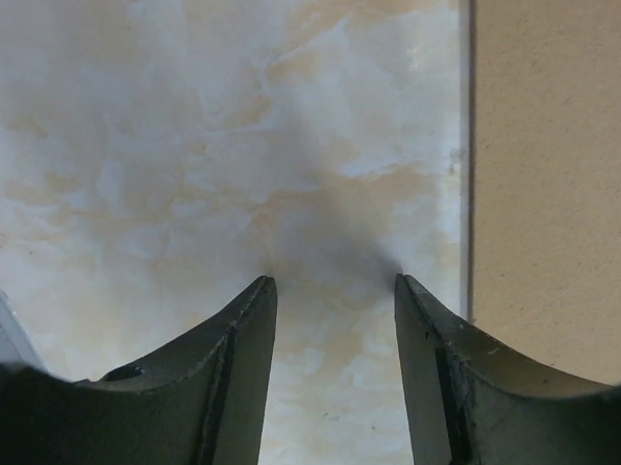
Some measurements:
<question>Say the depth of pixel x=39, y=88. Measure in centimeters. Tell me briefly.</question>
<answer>13.2cm from the camera.</answer>
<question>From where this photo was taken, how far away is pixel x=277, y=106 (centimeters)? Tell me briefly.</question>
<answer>Around 12.8cm.</answer>
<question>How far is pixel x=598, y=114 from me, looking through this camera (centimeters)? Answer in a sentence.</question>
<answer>It's 12.1cm away.</answer>
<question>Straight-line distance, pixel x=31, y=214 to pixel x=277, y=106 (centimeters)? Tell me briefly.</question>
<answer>About 8.9cm, straight-line.</answer>
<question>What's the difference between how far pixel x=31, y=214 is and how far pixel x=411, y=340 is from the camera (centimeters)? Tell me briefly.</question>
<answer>By about 3.4cm.</answer>
